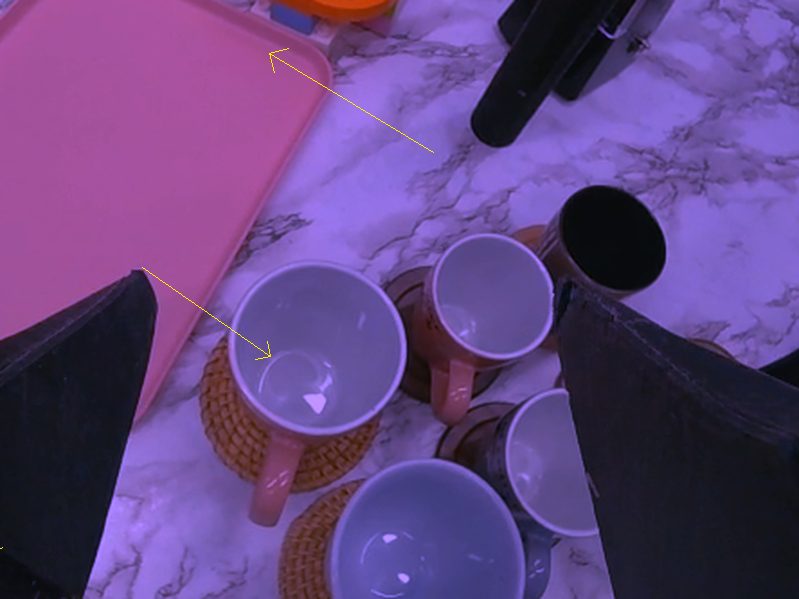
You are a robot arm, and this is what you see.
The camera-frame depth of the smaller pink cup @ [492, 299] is 16.0 inches.
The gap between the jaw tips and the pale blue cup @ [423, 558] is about 10.3 inches.
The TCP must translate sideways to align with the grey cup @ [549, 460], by 3.7 inches to the right.
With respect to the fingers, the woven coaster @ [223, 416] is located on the left.
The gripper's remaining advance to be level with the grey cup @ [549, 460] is 2.0 inches.
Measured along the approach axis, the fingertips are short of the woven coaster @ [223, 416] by 3.3 inches.
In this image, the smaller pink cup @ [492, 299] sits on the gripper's right.
